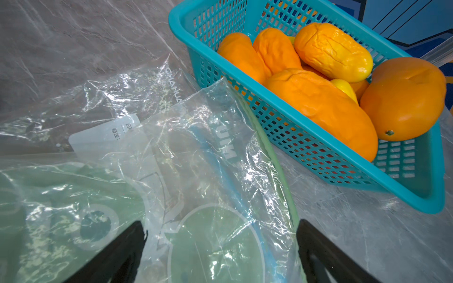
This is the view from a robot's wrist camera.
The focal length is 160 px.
[request] tool tip to the teal basket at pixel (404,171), distance please
[reply] 0.254 metres
